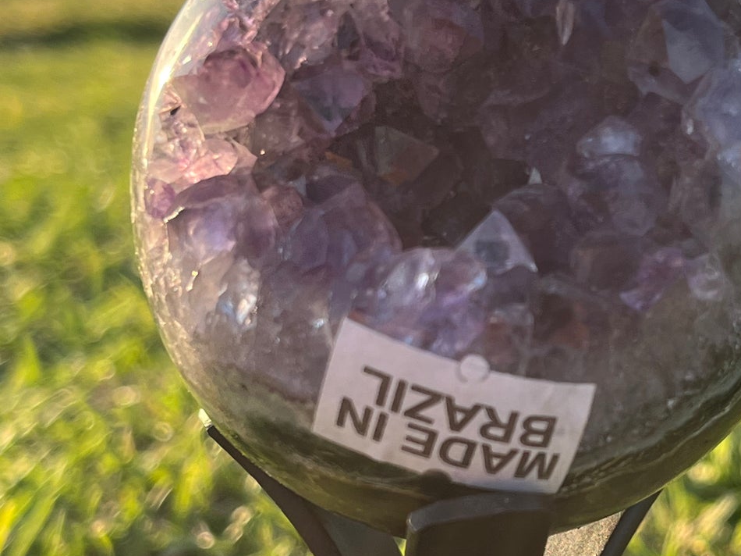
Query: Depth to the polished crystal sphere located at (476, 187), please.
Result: 15 cm
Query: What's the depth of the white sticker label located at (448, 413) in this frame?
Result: 15 cm
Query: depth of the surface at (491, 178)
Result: 15 cm
